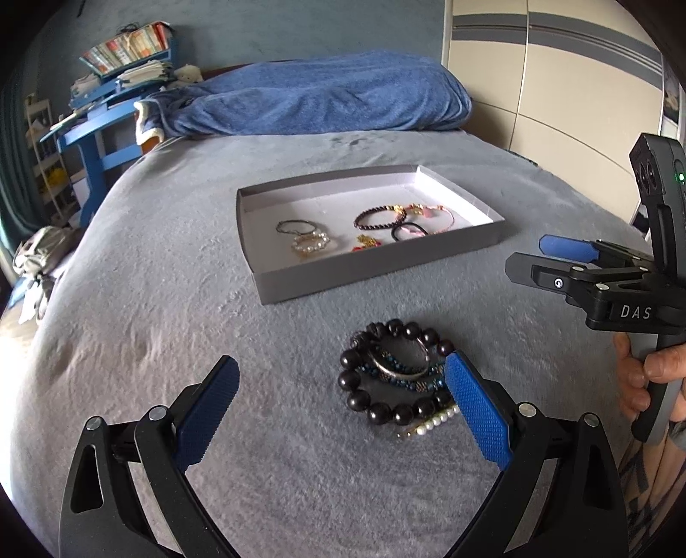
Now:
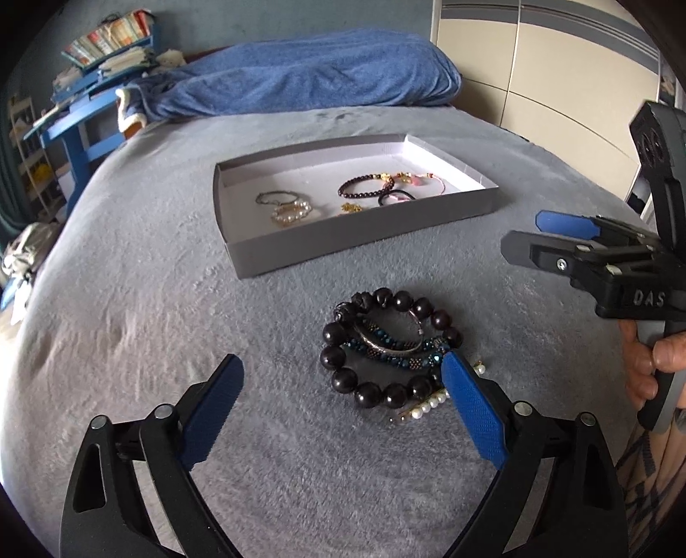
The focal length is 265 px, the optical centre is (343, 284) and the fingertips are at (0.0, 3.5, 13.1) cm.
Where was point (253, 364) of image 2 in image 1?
[276, 384]
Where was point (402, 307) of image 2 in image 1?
[411, 336]
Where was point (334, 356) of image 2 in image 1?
[351, 379]
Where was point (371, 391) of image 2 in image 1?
[382, 410]
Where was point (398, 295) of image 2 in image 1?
[408, 326]
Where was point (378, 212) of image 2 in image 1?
[391, 247]
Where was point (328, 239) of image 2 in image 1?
[344, 271]
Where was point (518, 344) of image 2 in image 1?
[515, 370]
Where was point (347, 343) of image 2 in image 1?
[361, 367]
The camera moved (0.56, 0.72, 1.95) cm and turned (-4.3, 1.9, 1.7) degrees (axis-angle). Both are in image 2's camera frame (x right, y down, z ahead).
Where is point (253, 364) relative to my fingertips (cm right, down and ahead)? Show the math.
In image 1: (276, 384)
Lens distortion: too large to triangulate
Depth by eye ≈ 14.6 cm
Right of the camera ≈ -5.4 cm
Down from the camera ≈ 4.8 cm
Offset = (right, down, depth) − fingertips = (-5.4, 4.8, 14.6) − (0.0, 3.5, 13.1) = (-5.4, 1.3, 1.5) cm
Is that point where the fingertips would close? no
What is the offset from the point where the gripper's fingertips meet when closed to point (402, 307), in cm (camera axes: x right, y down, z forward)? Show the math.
In image 1: (411, 336)
Lens distortion: small
Corrected for the turn = (411, 336) rotated by (4.3, -1.9, -1.7) degrees = (402, 313)
Shift in y = 313 − 307 = 6 px, too small to triangulate
Depth by eye ≈ 16.8 cm
Right of the camera = (x − centre x) × depth / focal length = (402 − 343) × 16.8 / 265 = 3.7 cm
Down from the camera = (y − centre y) × depth / focal length = (307 − 284) × 16.8 / 265 = 1.5 cm
Offset = (right, down, depth) − fingertips = (3.7, 1.5, 16.8) − (0.0, 3.5, 13.1) = (3.7, -2.0, 3.7) cm
Is that point where the fingertips would close? no
